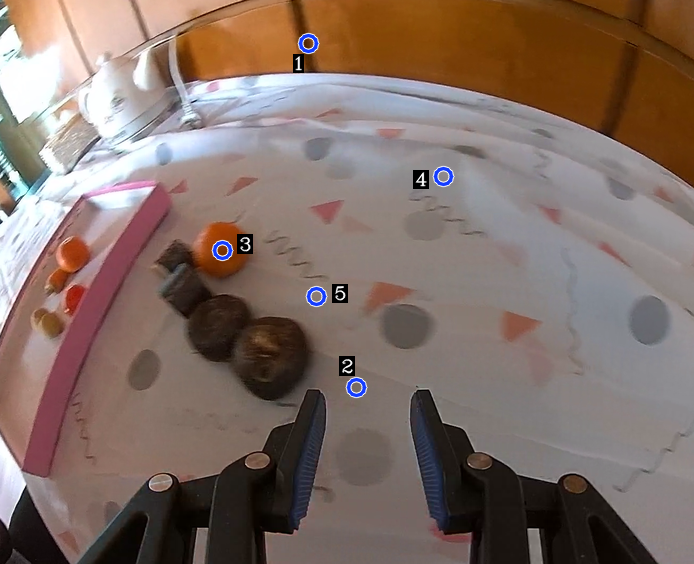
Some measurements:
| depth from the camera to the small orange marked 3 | 21.7 centimetres |
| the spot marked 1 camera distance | 35.8 centimetres |
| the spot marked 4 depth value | 25.2 centimetres |
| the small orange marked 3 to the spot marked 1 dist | 33.7 centimetres |
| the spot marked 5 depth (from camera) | 21.6 centimetres |
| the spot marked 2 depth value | 17.7 centimetres |
